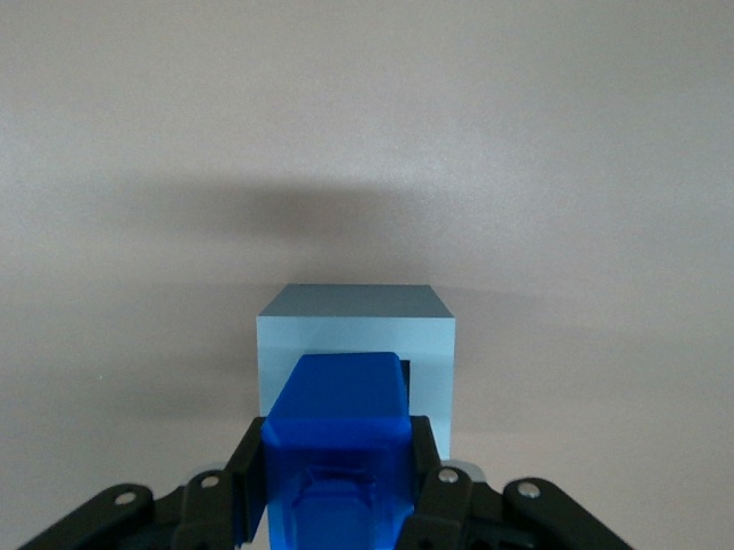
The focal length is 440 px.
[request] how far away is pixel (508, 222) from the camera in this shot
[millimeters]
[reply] 275 millimeters, roughly.
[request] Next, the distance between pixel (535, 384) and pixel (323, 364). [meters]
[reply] roughly 0.169 meters
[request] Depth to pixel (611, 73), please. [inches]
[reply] 10.4 inches, roughly.
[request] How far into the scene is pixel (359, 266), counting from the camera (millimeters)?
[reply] Approximately 278 millimeters.
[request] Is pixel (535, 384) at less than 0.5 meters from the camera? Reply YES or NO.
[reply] YES
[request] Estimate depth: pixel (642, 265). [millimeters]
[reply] Approximately 280 millimeters.
